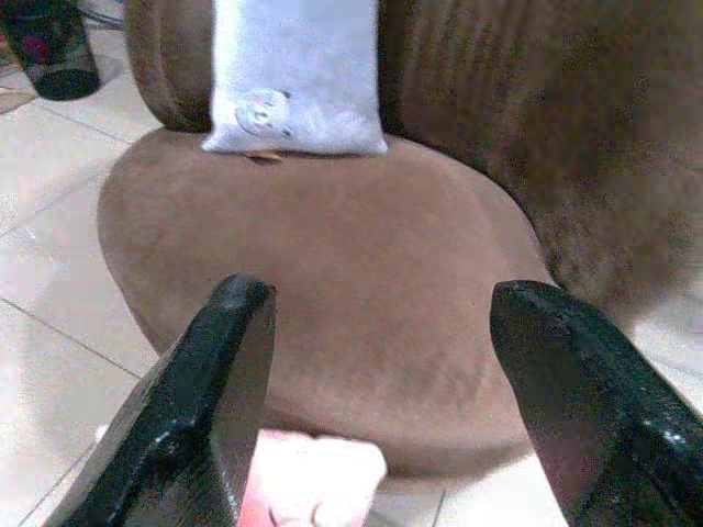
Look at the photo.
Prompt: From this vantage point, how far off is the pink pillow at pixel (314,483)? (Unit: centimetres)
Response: About 41.7 centimetres.

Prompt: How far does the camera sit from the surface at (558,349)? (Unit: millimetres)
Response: About 75 millimetres.

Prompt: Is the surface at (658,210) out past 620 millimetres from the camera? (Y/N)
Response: N.

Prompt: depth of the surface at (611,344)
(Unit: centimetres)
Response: About 7.0 centimetres.

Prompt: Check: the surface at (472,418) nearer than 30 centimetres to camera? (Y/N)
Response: N.

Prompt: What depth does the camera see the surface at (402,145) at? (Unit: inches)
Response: About 29.7 inches.

